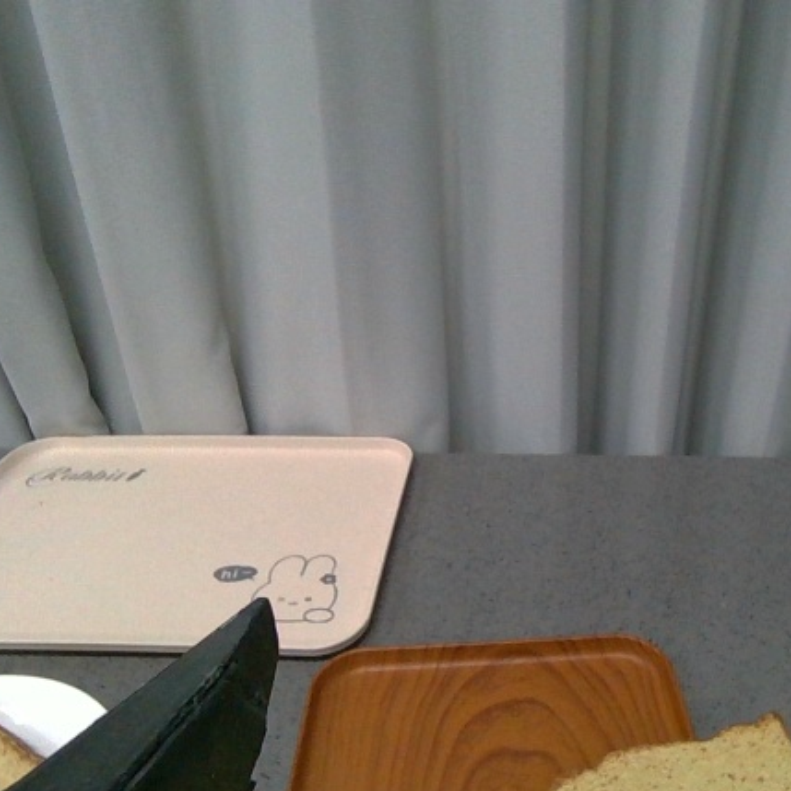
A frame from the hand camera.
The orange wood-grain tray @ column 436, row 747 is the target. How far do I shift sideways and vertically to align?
4.7 cm to the left, 27.7 cm down
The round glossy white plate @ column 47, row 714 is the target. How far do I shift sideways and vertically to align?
26.0 cm to the left, 25.5 cm down
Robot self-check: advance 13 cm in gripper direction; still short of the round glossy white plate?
yes
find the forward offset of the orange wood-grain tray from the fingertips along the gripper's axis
19.4 cm
